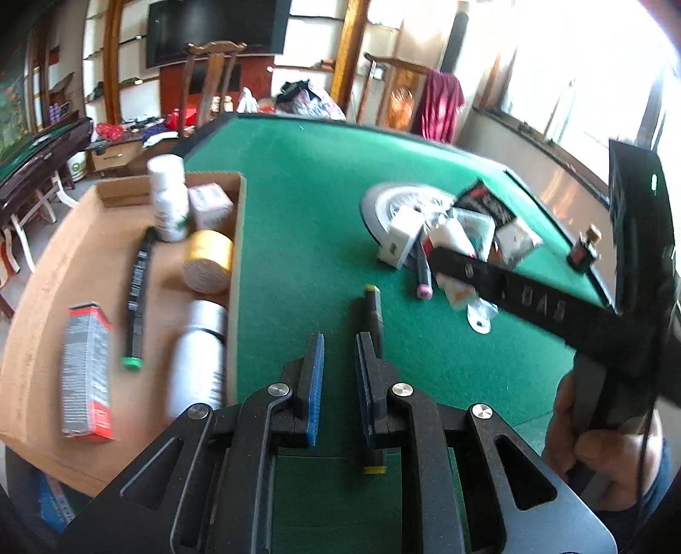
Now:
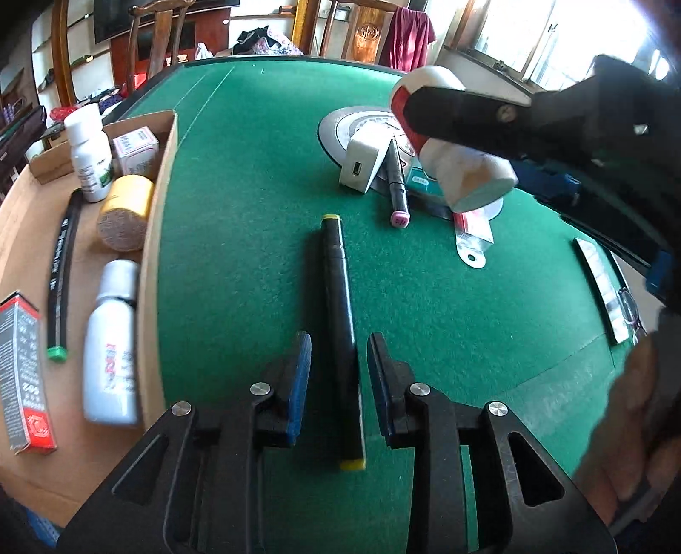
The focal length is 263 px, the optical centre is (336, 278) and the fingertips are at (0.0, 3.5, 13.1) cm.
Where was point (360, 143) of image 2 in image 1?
[396, 229]
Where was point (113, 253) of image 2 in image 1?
[189, 291]
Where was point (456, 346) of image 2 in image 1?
[460, 393]
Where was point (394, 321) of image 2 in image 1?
[412, 370]
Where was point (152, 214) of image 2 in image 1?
[233, 269]
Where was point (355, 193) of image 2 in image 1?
[390, 268]
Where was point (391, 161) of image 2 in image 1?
[420, 242]
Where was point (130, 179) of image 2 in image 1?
[212, 234]
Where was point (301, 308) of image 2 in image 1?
[344, 358]
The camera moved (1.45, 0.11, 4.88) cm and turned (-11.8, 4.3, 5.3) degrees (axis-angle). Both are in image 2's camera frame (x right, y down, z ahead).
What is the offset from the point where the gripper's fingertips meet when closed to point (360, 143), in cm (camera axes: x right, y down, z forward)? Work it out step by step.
Match in image 1: (396, 229)
Lens distortion: too large to triangulate
Depth by eye: about 16.6 cm
Right of the camera: about 1.6 cm
Down from the camera: about -9.4 cm
From the fingertips = (right, down, depth) - fingertips = (1.6, -9.4, 16.6) - (0.0, 3.5, 13.1) = (1.6, -12.9, 3.5) cm
Between the fingers? no
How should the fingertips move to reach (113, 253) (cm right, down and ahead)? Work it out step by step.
Match in image 1: (189, 291)
Lens distortion: too large to triangulate
Depth by eye: about 12.6 cm
Right of the camera: about -14.8 cm
Down from the camera: about -1.7 cm
From the fingertips = (right, down, depth) - fingertips = (-14.8, -1.7, 12.6) - (0.0, 3.5, 13.1) = (-14.8, -5.2, -0.5) cm
Between the fingers? no
